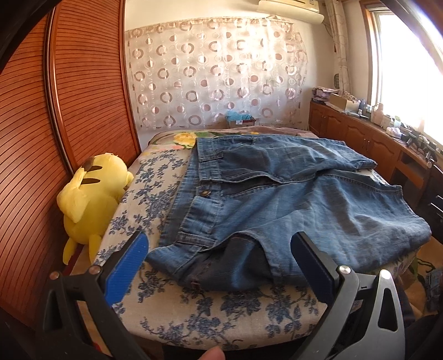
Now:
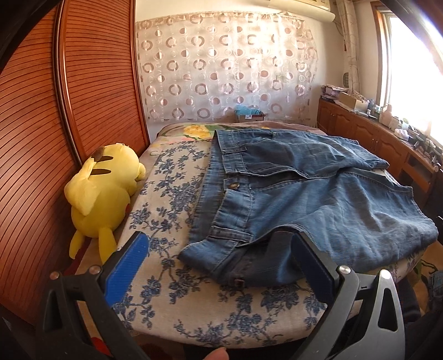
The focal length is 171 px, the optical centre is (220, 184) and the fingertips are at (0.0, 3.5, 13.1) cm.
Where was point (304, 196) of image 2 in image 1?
[275, 201]
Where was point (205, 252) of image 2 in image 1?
[168, 256]
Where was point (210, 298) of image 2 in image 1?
[173, 299]
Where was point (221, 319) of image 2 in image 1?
[181, 319]
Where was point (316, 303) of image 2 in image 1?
[280, 311]
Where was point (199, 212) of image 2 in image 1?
[170, 219]
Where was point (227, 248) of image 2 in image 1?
[190, 252]
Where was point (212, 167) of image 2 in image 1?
[188, 175]
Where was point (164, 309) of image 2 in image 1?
[133, 307]
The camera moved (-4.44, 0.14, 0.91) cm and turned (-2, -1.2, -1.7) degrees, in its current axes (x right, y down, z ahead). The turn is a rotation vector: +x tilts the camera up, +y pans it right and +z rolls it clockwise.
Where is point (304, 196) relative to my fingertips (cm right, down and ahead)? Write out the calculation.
In image 1: (275, 201)
Lens distortion: too large to triangulate
Depth ≈ 25.6 cm
Right of the camera ≈ 13.9 cm
Down from the camera ≈ 2.1 cm
From the fingertips = (right, down, depth) − fingertips = (13.9, 2.1, 25.6) − (0.0, 3.5, 13.1) = (13.9, -1.4, 12.5) cm
Between the fingers? no
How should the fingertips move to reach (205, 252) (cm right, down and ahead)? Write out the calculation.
In image 1: (168, 256)
Lens distortion: too large to triangulate
Depth ≈ 18.5 cm
Right of the camera ≈ -1.8 cm
Down from the camera ≈ 7.9 cm
From the fingertips = (right, down, depth) − fingertips = (-1.8, 7.9, 18.5) − (0.0, 3.5, 13.1) = (-1.8, 4.4, 5.4) cm
Between the fingers? no
